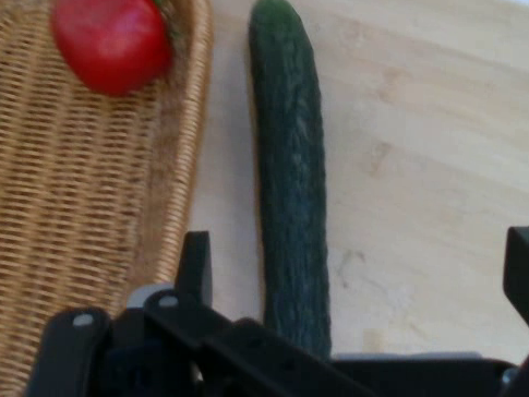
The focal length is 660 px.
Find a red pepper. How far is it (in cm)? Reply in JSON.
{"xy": [109, 27], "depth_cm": 37.0}
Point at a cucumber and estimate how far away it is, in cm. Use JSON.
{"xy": [291, 191], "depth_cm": 34.6}
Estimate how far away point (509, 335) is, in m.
0.343
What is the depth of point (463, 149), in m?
0.387
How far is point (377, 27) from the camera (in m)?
0.430
